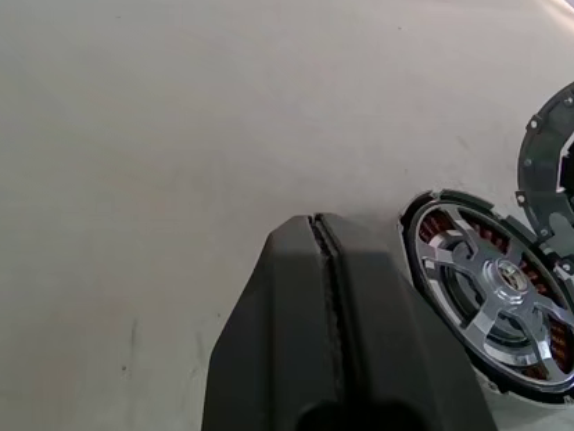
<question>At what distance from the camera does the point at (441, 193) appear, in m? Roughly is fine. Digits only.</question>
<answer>0.24</answer>
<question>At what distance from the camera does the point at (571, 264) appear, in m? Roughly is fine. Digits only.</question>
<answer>0.24</answer>
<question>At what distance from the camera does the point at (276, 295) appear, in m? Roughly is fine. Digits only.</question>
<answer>0.07</answer>
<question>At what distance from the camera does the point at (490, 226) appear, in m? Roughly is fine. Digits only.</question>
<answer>0.25</answer>
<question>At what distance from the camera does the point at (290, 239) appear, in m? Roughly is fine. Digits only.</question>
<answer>0.08</answer>
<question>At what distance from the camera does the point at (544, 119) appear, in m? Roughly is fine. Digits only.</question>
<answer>0.22</answer>
